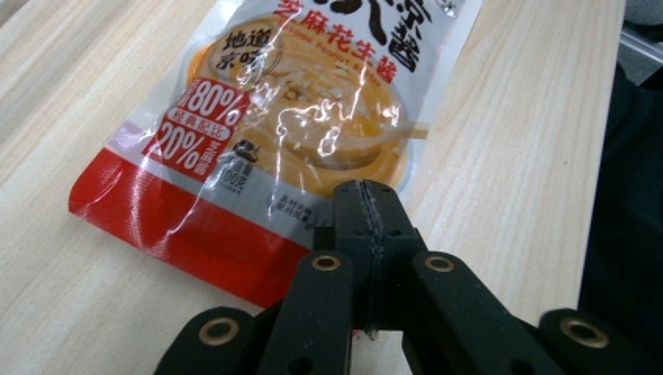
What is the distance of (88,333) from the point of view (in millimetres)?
96

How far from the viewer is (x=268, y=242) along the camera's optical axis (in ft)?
0.317

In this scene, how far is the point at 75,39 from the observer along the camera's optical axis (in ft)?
0.403

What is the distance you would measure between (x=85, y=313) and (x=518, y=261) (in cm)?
14.0

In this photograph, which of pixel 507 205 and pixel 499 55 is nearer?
pixel 507 205

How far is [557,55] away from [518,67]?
0.075 feet

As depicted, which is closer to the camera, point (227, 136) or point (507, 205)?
point (227, 136)

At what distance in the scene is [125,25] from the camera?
0.128 m

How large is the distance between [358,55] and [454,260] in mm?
75

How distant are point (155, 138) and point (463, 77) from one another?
120mm

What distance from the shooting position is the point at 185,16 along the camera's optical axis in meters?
0.132

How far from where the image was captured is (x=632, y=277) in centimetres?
17.0

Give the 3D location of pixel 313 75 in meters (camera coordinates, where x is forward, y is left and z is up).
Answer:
(0.107, 0.006, 0.035)

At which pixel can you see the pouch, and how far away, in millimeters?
(299, 117), 102 millimeters

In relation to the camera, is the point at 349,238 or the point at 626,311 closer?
the point at 349,238

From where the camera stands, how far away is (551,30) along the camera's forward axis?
0.157 metres

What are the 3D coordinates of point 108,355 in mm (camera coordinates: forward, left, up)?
(95, 63, -47)

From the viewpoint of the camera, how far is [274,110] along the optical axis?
10.1cm
